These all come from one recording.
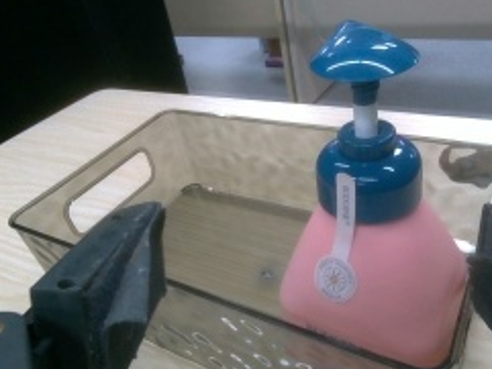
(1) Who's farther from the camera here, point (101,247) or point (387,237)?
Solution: Of point (101,247) and point (387,237), the one farther from the camera is point (387,237).
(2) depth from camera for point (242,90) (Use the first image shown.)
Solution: Looking through the camera, point (242,90) is about 216.7cm away.
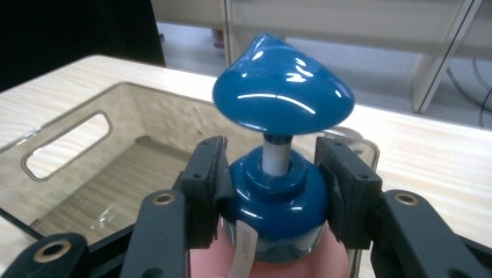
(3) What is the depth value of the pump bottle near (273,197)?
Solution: The pump bottle near (273,197) has a depth from the camera of 7.4cm.
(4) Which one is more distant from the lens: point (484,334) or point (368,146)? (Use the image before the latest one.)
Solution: Of point (484,334) and point (368,146), the camera is farther from point (484,334).
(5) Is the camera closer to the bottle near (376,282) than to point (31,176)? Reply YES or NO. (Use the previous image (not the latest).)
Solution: YES.
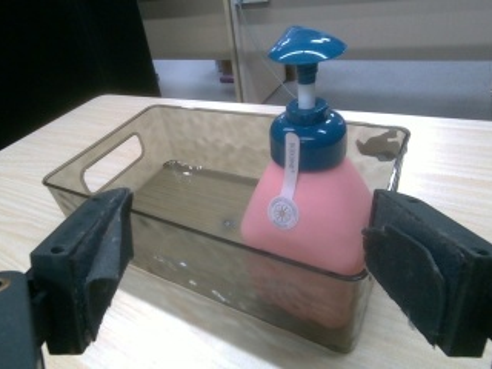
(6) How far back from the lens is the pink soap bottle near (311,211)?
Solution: The pink soap bottle near (311,211) is at a depth of 17.0cm.
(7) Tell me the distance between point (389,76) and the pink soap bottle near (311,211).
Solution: From point (389,76) to the pink soap bottle near (311,211) it is 218.1cm.
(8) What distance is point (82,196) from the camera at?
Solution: The distance from the camera to point (82,196) comes out to 24.3cm.
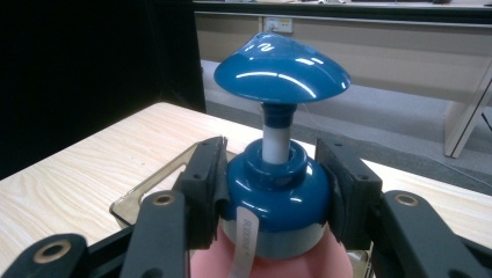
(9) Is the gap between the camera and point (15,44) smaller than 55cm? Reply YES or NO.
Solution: NO.
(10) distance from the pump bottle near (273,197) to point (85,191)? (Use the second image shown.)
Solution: In the real scene, the pump bottle near (273,197) and point (85,191) are separated by 25.1cm, point to point.
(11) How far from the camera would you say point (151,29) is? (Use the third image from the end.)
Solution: The z-distance from the camera to point (151,29) is 128.2cm.
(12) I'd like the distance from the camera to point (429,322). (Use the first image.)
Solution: Point (429,322) appears at a camera distance of 15.8cm.
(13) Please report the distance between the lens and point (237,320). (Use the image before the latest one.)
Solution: Point (237,320) sits 23.3cm from the camera.
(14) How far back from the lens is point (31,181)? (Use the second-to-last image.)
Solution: From where the picture was taken, point (31,181) is about 41.6cm away.
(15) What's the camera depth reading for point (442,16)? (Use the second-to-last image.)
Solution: Seen from the camera, point (442,16) lies at a depth of 128.5cm.
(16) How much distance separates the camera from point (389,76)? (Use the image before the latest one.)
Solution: The camera sees point (389,76) at a depth of 207.6cm.
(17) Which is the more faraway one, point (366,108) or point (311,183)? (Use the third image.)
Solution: When point (366,108) and point (311,183) are compared by camera distance, the farther is point (366,108).
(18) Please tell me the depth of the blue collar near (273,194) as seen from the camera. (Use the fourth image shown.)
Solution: From the lens, the blue collar near (273,194) is about 7.6cm away.
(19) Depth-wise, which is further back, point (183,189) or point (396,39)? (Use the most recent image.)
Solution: Comparing point (183,189) with point (396,39), the object at greater depth is point (396,39).
